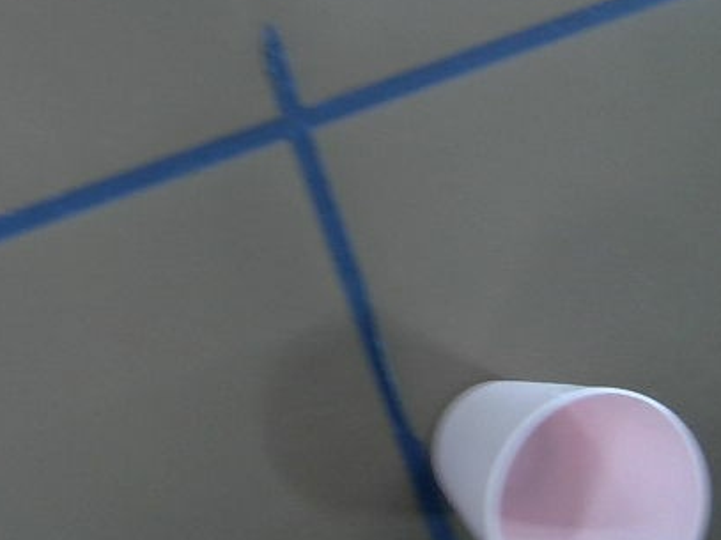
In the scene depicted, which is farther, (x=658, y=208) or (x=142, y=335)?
(x=658, y=208)

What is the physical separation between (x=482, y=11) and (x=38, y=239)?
20.9 centimetres

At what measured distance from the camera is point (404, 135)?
349mm

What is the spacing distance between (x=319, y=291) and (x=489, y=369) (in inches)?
3.21

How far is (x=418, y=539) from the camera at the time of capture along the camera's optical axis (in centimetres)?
35.4

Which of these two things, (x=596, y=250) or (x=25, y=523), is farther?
(x=596, y=250)

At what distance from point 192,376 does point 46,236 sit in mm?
80

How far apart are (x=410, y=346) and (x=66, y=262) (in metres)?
0.145

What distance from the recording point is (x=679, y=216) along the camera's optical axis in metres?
0.382

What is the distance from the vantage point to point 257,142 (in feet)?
1.095

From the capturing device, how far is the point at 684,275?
38.3cm

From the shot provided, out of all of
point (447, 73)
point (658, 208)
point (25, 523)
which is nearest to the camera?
point (25, 523)

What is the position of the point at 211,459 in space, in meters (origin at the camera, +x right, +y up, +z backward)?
(-0.060, -0.076, -0.332)

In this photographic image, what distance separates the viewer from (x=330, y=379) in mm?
343

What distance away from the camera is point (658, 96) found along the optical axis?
0.378m

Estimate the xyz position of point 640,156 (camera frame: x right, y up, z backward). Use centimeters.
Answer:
(12.4, 5.1, -37.6)

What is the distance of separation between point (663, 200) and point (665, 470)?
128 mm

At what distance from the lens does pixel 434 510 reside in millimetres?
356

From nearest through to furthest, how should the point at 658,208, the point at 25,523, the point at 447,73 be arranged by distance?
the point at 25,523, the point at 447,73, the point at 658,208

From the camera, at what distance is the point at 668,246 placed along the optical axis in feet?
1.249

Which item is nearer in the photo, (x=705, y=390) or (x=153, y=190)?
(x=153, y=190)

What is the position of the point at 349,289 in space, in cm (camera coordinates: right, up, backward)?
(-0.5, -0.8, -34.4)

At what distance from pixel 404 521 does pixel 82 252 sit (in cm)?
17.3
